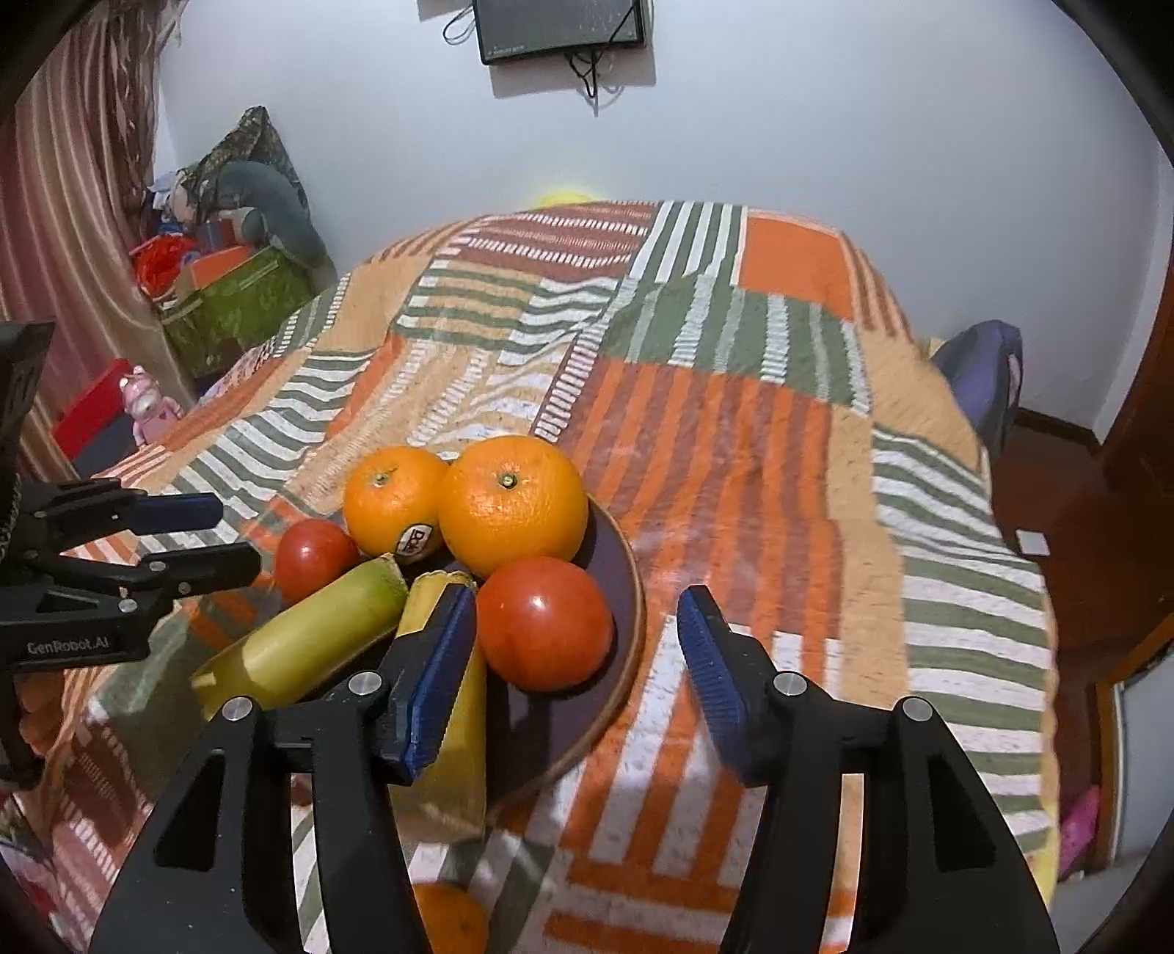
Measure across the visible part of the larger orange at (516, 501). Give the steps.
Actual size ≈ 6.3 cm
Edge pixels: (440, 518), (583, 487)
Size in the image = √((583 - 440)² + (518 - 487)²) = 146 px
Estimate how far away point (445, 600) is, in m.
0.107
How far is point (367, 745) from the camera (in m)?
0.060
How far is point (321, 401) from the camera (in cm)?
36.6
